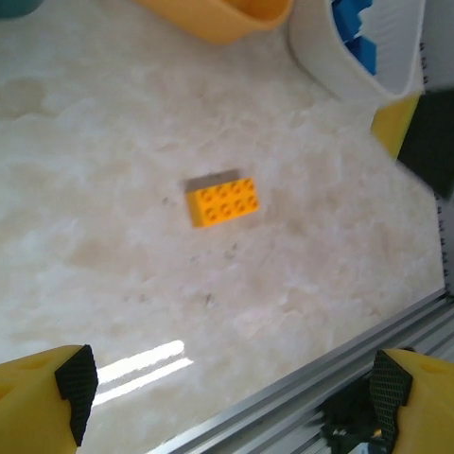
Measured along the approach axis, the fingertips are short of the orange-yellow brick by 23 centimetres.
Measured along the approach axis, the fingertips are short of the orange tub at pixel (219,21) by 27 centimetres.
Per the wrist feed, pointing the jaws at the orange tub needs a move up.
